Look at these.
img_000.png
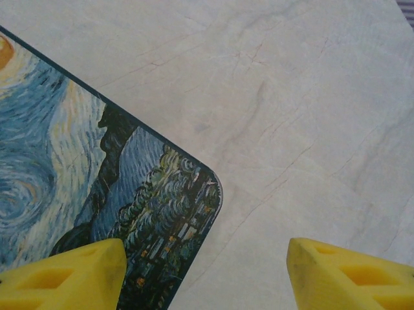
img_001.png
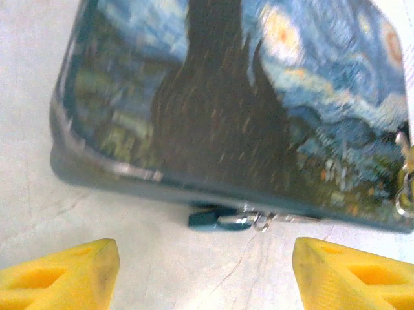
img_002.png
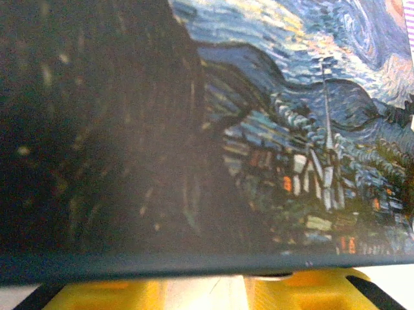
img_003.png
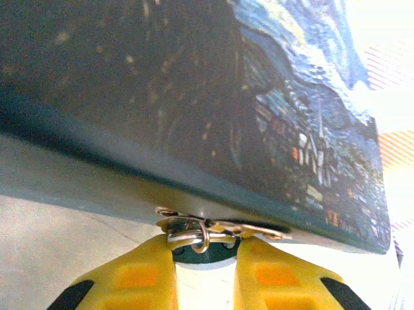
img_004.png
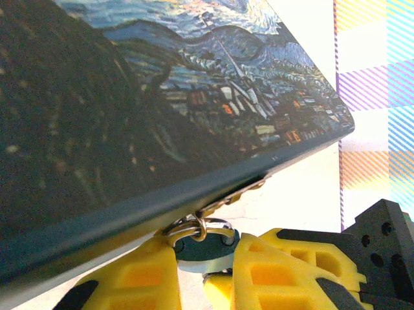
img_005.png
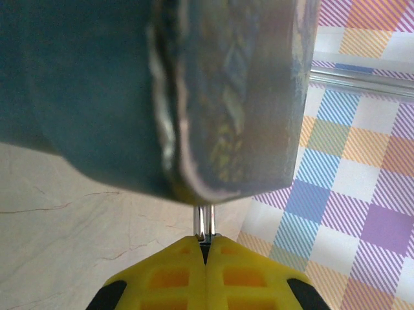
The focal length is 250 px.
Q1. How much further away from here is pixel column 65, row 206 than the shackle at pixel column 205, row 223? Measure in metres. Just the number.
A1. 0.034

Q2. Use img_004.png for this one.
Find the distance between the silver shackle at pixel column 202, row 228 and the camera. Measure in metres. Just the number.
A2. 0.080

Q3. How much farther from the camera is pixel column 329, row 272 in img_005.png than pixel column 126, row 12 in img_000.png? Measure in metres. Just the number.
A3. 0.382

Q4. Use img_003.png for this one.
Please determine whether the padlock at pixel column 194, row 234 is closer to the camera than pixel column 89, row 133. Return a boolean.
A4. false

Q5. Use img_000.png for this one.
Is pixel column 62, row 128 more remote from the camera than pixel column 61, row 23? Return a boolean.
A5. false

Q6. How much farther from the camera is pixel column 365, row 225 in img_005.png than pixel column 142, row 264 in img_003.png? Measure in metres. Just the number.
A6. 0.510

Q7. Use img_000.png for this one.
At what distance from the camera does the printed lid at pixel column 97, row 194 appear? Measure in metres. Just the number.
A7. 0.096

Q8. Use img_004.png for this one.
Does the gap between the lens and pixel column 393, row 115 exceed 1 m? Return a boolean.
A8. false

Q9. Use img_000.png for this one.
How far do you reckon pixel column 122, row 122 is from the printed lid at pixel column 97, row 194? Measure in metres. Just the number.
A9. 0.030

